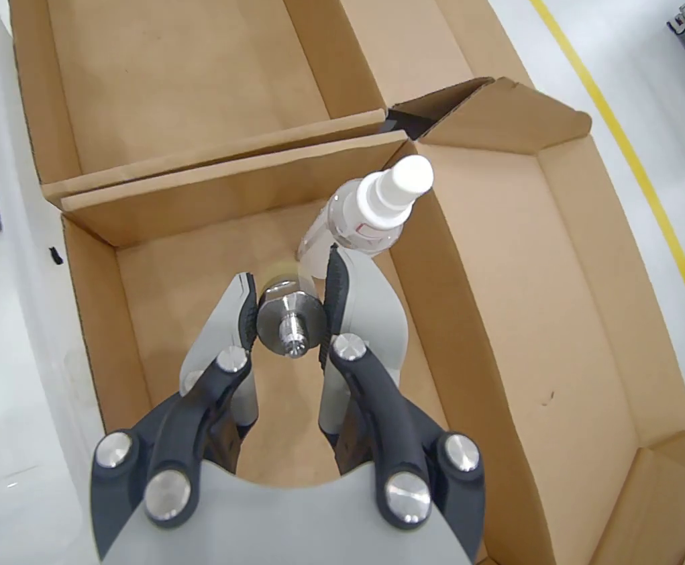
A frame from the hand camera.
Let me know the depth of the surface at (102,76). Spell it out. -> two hundred twenty-three millimetres
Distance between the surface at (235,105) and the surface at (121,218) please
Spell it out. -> one hundred thirty-eight millimetres
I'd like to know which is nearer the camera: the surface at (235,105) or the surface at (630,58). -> the surface at (235,105)
